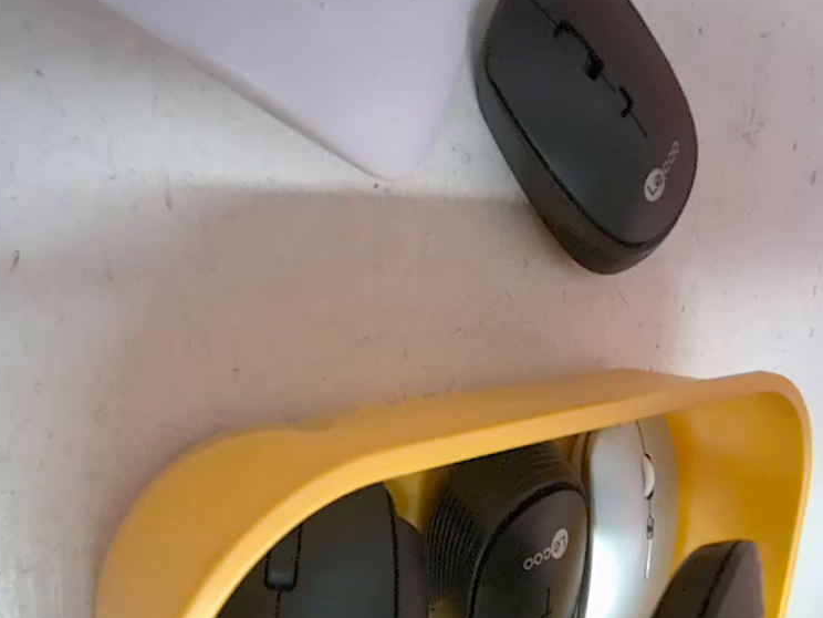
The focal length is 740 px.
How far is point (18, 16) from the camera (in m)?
0.142
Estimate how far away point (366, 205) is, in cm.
20.2
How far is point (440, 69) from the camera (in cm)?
19.6
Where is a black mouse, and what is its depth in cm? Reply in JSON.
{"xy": [580, 92], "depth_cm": 21.1}
